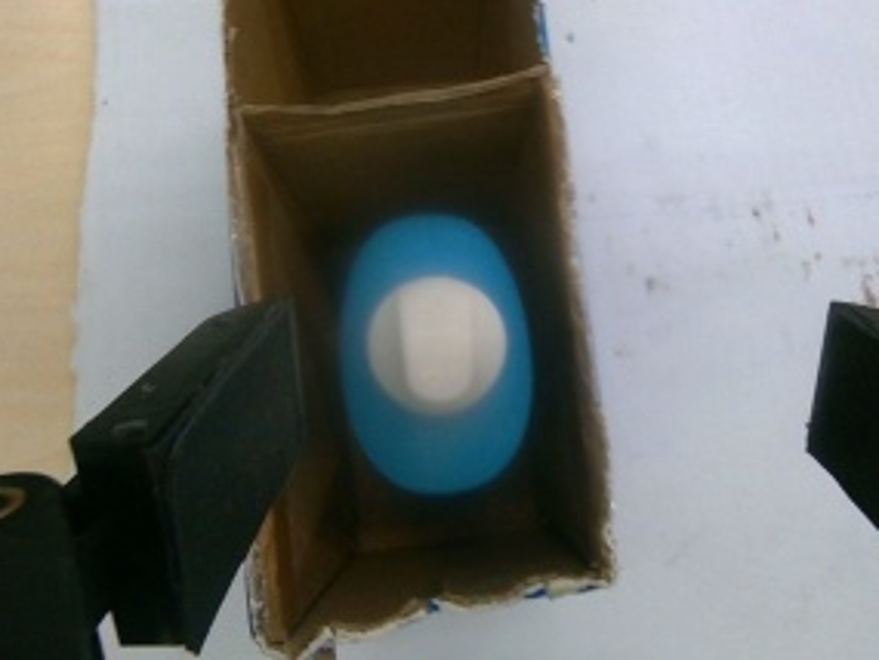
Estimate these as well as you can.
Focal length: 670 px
true width of the white cap near (439, 337) - 3.5 cm
the box near (420, 131) / the white cap near (439, 337) distance - 8.6 cm
